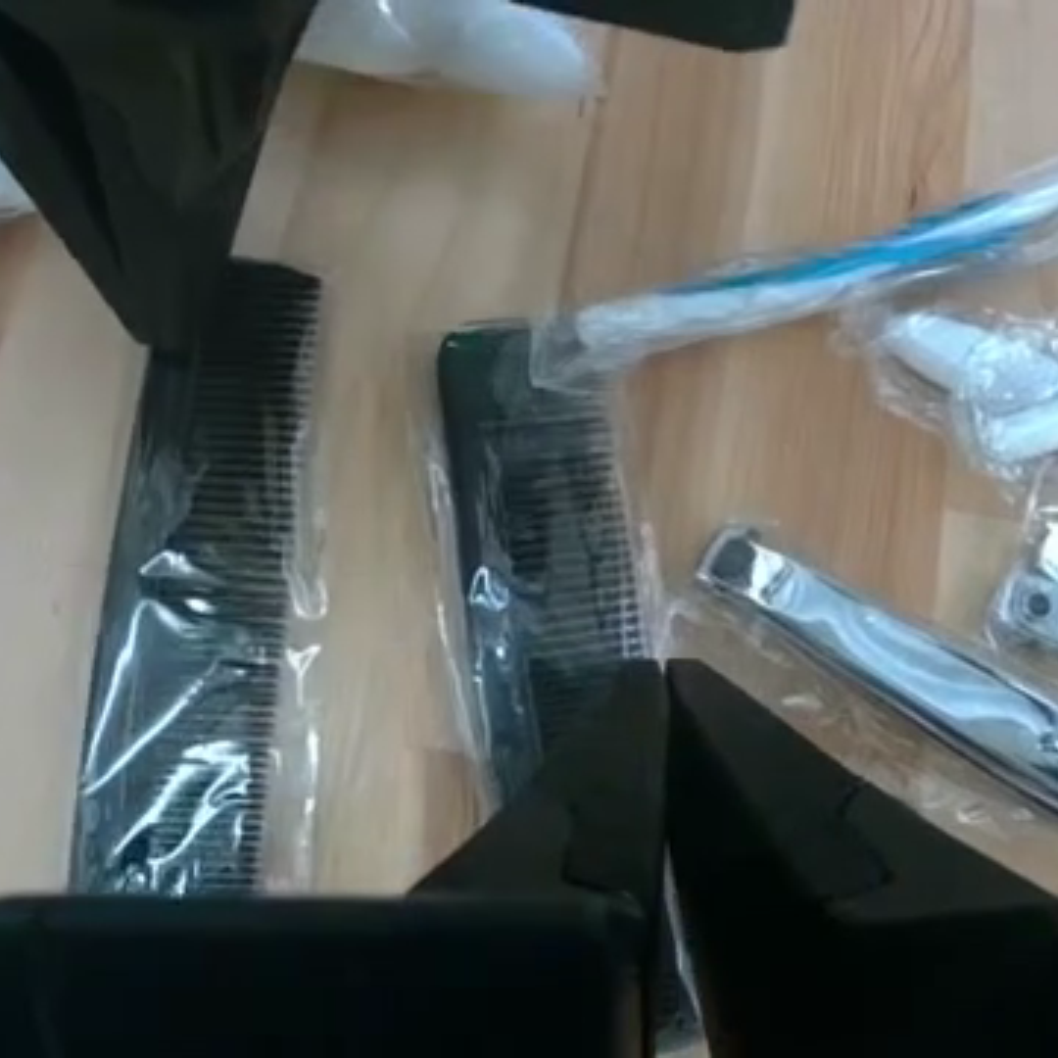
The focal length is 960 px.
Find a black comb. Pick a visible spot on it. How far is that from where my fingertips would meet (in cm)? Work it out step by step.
Where the fingertips would meet: pixel (676, 705), depth ≈ 11.0 cm
Black comb: pixel (174, 836), depth ≈ 14.9 cm
Forward = object depth - fingertip depth = 14.9 - 11.0 = 3.9 cm
Right of the fingertips ≈ -7.5 cm
Down from the fingertips ≈ 2.8 cm
Straight-line distance = sqrt(forward^2 + right^2 + down^2) = sqrt(3.9^2 + (-7.5)^2 + 2.8^2) = 8.9 cm
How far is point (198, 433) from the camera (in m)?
0.167
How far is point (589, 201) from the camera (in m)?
0.187
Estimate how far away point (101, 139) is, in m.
0.133
